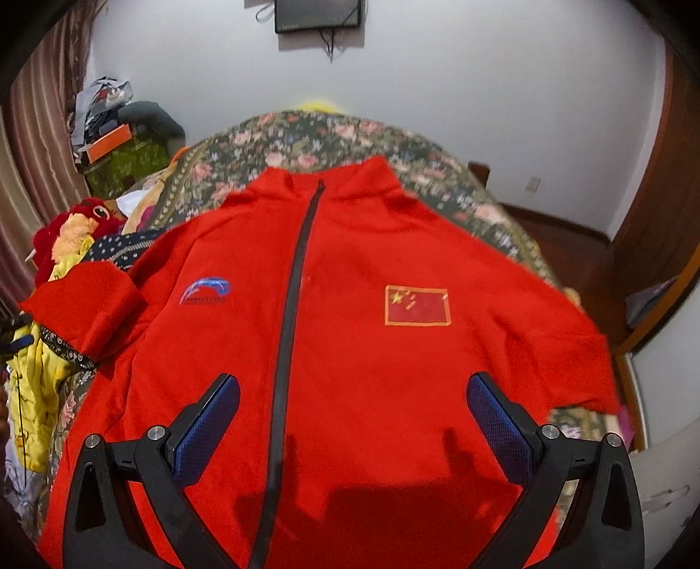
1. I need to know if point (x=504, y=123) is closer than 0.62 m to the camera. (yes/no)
No
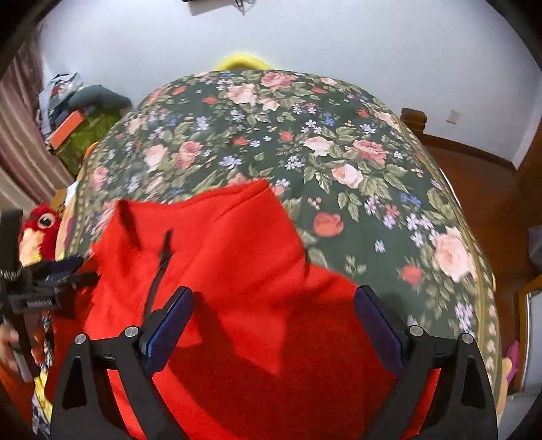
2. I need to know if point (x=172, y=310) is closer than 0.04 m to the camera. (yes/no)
No
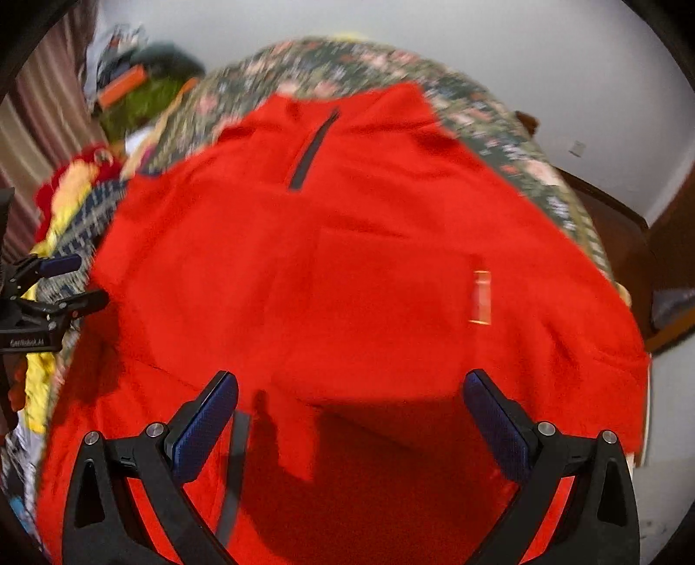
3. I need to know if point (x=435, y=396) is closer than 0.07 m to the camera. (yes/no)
No
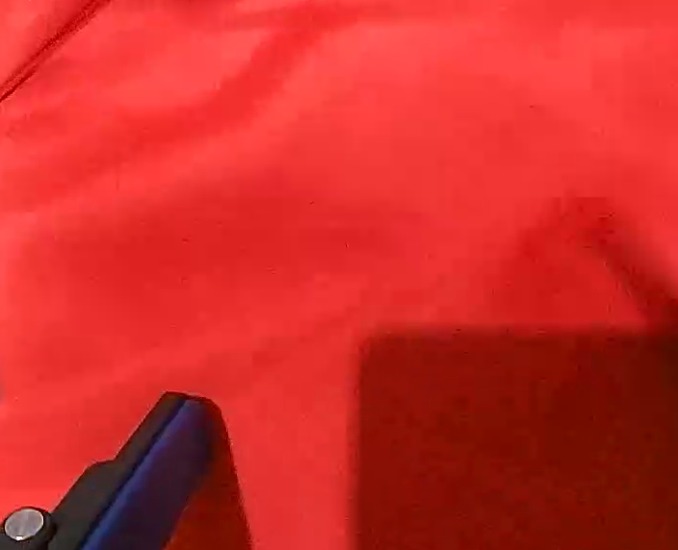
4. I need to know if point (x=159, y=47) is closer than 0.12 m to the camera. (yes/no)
No
